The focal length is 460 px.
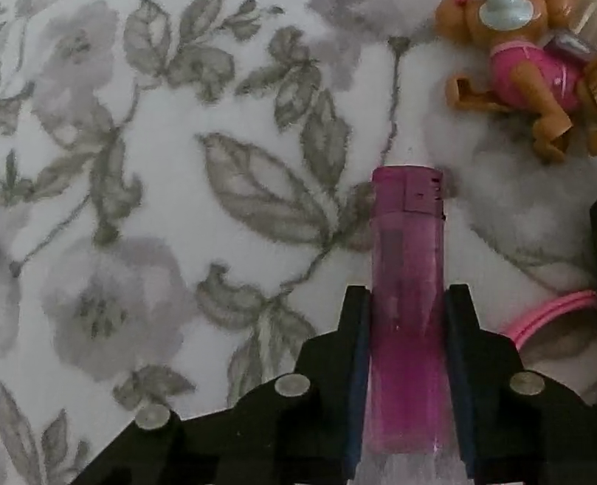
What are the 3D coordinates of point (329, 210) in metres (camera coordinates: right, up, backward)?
(0.010, 0.011, -0.152)

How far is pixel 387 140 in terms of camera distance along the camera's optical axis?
0.495 feet

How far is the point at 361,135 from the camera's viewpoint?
0.153 meters

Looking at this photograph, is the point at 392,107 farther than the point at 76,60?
No

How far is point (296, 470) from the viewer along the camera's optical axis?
0.235 feet

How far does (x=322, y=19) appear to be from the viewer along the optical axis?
165mm

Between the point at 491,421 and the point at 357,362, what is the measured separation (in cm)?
3.1

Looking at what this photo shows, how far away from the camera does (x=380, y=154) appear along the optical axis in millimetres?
151

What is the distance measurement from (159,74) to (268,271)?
9.8 centimetres

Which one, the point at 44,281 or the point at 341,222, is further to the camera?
the point at 44,281

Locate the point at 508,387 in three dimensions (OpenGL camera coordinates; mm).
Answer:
(36, -28, -74)

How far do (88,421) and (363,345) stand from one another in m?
0.131

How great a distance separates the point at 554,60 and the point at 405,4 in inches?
2.62

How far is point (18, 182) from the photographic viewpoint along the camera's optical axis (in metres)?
0.192

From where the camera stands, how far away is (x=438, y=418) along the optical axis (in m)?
0.117

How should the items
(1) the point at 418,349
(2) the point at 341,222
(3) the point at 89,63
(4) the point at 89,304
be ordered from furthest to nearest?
(3) the point at 89,63, (4) the point at 89,304, (2) the point at 341,222, (1) the point at 418,349

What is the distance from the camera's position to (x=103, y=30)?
0.194 metres
